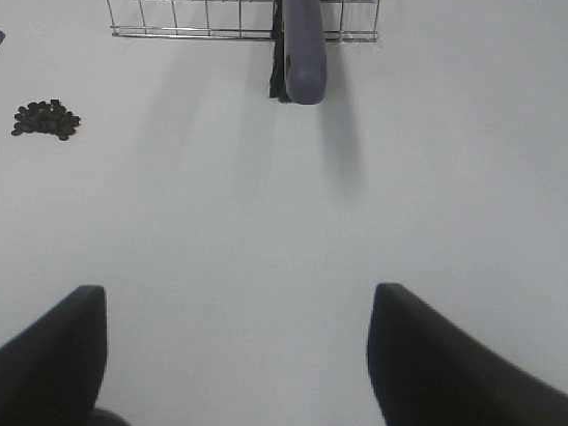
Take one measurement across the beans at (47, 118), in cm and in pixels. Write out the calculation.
Actual span ≈ 6.7 cm
Endpoints: (15, 116), (80, 122)
Span in the image = √((80 - 15)² + (122 - 116)²) = 65 px
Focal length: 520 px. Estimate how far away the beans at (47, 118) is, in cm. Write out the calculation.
Distance = focal length · actual span / span in the image = 520 · 6.7 / 65 = 53.6 cm
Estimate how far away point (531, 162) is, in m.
0.45
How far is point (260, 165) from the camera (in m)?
0.46
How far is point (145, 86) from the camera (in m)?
0.54
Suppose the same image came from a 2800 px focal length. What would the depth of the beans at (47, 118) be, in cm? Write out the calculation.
Distance = focal length · actual span / span in the image = 2800 · 6.7 / 65 = 288.6 cm
